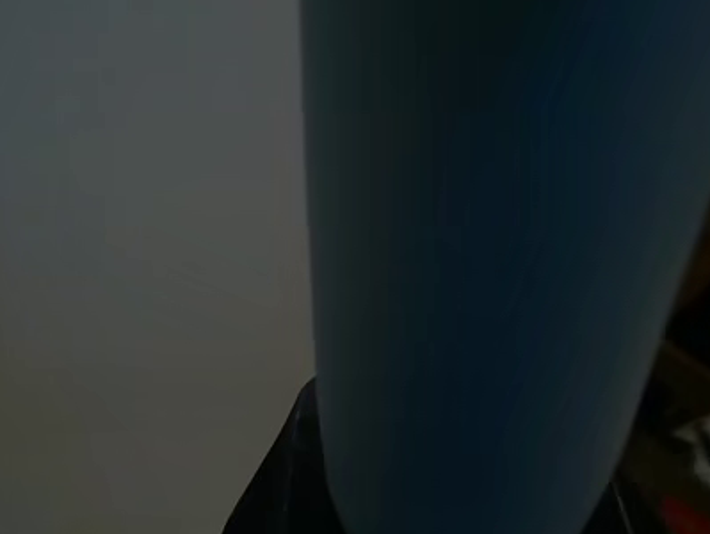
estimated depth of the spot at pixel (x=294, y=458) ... 7cm
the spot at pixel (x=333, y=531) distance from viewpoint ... 7cm
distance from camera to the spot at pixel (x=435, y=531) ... 6cm
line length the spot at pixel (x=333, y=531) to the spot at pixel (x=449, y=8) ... 5cm
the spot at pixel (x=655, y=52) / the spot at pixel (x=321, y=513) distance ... 5cm
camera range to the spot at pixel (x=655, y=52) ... 4cm
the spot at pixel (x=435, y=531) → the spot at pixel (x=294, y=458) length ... 2cm
